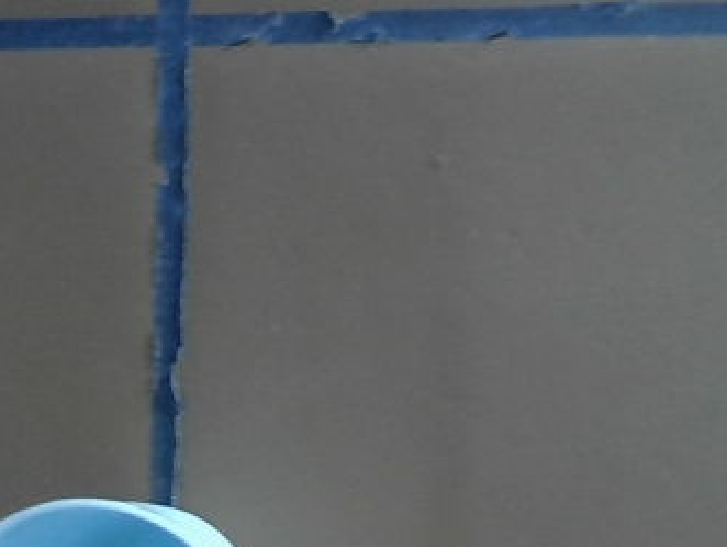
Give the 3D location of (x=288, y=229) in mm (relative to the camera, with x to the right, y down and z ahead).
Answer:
(-22, -13, 303)

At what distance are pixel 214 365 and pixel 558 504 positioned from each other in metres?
0.107

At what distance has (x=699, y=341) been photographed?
30.1 centimetres

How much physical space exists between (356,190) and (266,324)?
0.048 meters

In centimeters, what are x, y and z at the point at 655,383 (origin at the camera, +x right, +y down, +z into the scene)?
(8.2, 3.2, 30.0)

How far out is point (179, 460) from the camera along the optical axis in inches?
11.59

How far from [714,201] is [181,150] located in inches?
6.11

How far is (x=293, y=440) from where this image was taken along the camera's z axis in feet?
0.971

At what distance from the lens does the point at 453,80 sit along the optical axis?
30.9 centimetres

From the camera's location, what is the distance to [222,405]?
0.297 meters

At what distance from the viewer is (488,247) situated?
0.996ft

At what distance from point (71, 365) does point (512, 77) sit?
0.156 metres

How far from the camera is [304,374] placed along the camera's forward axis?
0.979ft

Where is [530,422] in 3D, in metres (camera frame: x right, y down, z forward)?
(0.048, 0.043, 0.298)

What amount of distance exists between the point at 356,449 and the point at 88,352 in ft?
0.280

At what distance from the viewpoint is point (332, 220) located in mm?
304

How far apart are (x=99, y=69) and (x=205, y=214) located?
56mm

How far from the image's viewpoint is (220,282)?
301 mm
